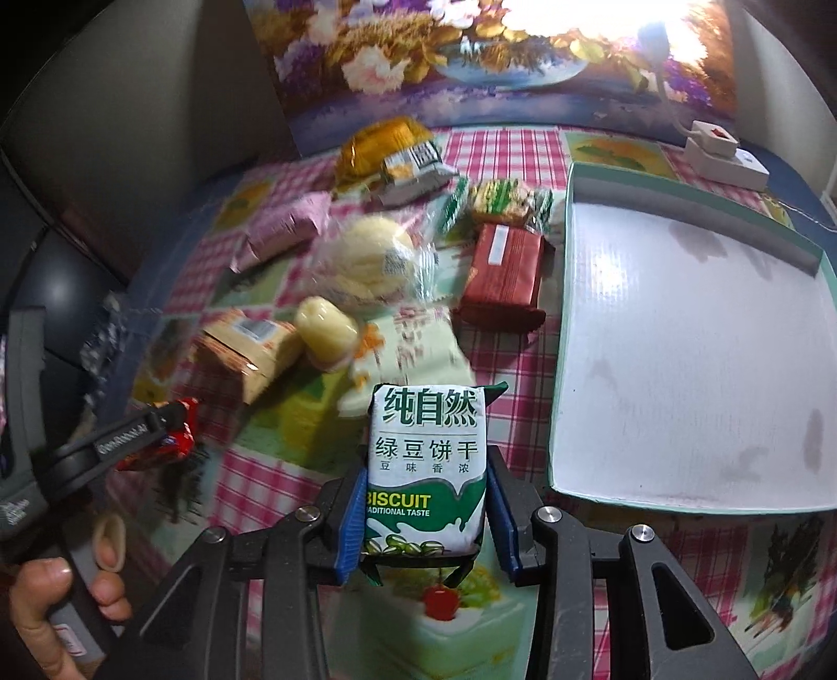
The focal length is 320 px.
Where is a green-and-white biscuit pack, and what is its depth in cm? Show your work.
Pixel: (425, 419)
Edges: (367, 467), (485, 474)
Apparent size = √((485 - 367)² + (474 - 467)²) = 118 px
Real size ≈ 3.8 cm
Distance = focal length · real size / apparent size = 320 · 3.8 / 118 = 10.3 cm
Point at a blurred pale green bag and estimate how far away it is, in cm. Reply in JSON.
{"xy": [414, 356], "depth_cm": 14.6}
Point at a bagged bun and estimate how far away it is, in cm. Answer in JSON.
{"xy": [372, 257], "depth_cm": 19.7}
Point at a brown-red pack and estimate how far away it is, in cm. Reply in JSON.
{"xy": [505, 267], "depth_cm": 17.6}
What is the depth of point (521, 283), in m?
0.17
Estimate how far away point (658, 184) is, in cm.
16.6
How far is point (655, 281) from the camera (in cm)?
16.8
